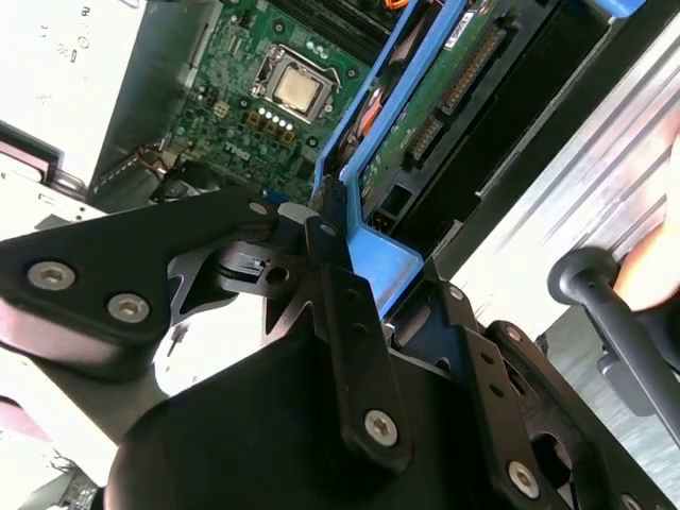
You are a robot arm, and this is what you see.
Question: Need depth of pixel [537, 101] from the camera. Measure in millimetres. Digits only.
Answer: 119

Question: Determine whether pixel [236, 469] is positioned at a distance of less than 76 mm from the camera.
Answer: yes

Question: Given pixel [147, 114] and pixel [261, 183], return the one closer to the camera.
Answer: pixel [147, 114]

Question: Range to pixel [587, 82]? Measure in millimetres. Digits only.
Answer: 244

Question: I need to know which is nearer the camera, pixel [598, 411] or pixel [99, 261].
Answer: pixel [99, 261]

